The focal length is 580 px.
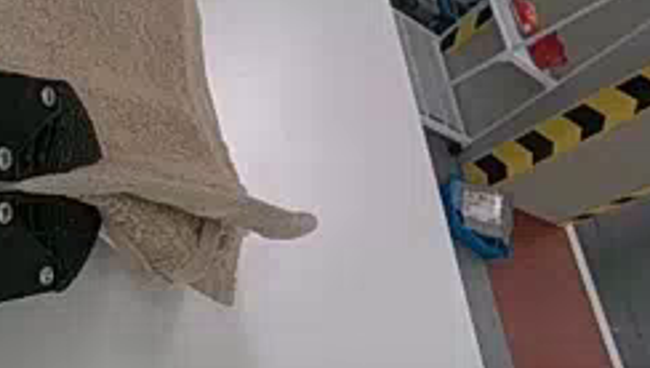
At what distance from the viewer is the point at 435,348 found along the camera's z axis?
0.36m

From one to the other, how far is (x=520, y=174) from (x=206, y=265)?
2160 mm

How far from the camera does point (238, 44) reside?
360 millimetres

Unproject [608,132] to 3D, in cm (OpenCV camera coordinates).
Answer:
(98.7, -18.1, 205.7)

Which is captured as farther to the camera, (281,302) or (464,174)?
(464,174)

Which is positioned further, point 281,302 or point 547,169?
point 547,169

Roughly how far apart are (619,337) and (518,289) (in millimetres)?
858

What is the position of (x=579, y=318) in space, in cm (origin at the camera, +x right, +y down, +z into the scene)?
(108.4, 57.7, 252.0)

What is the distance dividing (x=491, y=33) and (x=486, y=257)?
0.91m

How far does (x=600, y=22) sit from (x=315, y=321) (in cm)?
201.0

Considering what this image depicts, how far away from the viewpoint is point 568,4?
2168 mm

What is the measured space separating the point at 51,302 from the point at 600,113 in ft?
6.79

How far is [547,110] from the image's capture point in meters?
2.09

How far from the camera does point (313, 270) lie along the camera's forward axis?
315 millimetres

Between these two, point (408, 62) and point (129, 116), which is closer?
point (129, 116)

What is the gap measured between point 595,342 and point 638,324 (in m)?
0.65

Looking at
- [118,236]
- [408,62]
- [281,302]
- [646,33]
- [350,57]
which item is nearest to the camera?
[118,236]

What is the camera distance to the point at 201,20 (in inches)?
13.66

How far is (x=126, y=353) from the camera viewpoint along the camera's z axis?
0.22 m

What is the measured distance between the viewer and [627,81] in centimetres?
191.3

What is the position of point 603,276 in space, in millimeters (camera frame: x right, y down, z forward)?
(1378, 458, 2930)

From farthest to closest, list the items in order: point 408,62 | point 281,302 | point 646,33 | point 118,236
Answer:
point 408,62 → point 646,33 → point 281,302 → point 118,236

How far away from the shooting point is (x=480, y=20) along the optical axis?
7.919 feet
